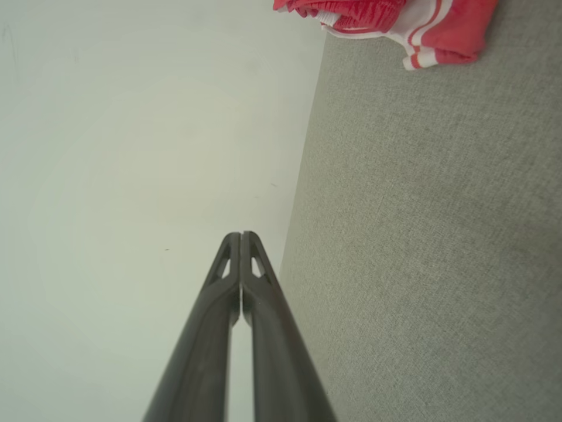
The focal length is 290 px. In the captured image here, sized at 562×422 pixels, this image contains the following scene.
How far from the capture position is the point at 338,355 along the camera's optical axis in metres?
0.287

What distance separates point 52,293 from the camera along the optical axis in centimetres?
49.9

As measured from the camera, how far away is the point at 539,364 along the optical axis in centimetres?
12.8

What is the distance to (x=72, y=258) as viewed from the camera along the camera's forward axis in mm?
491

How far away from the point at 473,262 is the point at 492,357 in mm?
49

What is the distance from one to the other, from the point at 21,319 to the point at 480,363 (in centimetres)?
72.7

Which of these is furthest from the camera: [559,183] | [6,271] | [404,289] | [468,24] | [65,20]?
[6,271]

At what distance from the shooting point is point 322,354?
32.7 cm

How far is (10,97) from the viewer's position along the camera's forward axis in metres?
0.406

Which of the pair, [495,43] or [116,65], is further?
[116,65]

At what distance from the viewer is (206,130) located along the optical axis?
496 mm

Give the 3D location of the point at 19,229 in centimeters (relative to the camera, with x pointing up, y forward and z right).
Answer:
(-3.1, 45.2, -46.6)

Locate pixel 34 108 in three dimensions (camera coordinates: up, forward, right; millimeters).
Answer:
(165, 417, -391)

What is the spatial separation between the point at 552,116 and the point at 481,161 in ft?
0.116

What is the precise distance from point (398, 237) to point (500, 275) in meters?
0.077

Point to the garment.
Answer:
(396, 27)

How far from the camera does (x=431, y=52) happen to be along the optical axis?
0.181m

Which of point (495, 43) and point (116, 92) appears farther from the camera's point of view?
point (116, 92)
